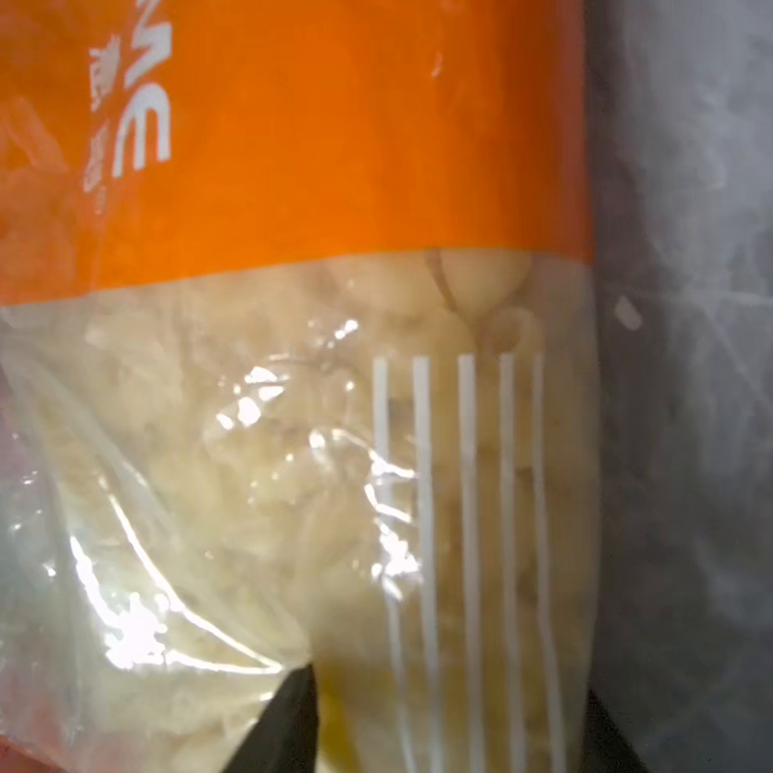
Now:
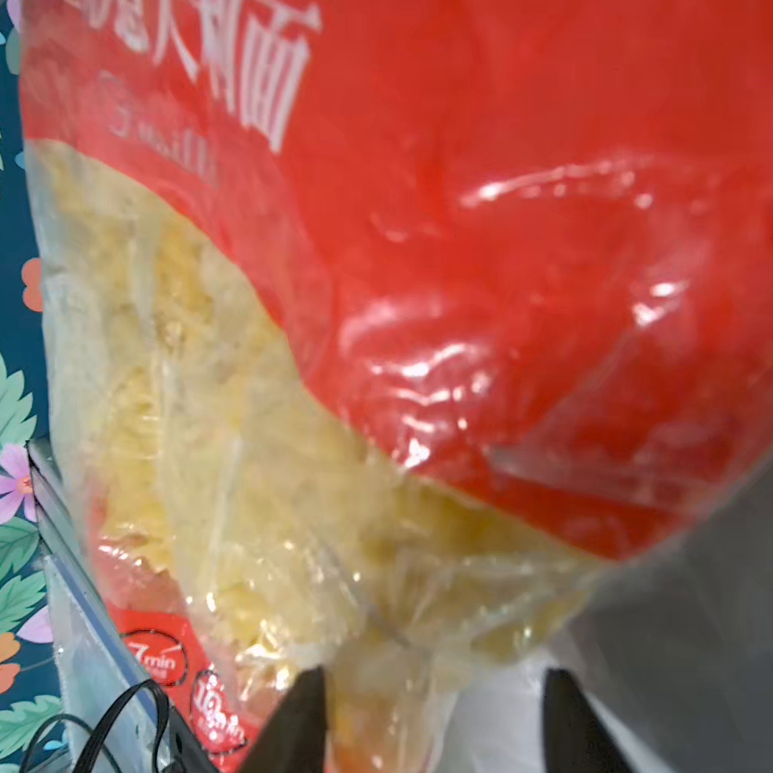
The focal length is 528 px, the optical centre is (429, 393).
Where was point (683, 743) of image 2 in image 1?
out of view
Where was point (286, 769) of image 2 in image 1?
on the gripper
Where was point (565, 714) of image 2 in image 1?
on the gripper
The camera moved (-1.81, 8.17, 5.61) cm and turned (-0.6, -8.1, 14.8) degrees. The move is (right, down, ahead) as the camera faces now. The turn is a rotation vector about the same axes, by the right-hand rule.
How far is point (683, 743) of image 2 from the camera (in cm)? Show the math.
Match in image 1: out of view, so can't triangulate
Estimated depth ~ 9.1 cm
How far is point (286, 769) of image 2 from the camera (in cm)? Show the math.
Match in image 1: it moves with the camera, so can't triangulate
Estimated depth ~ 7.1 cm
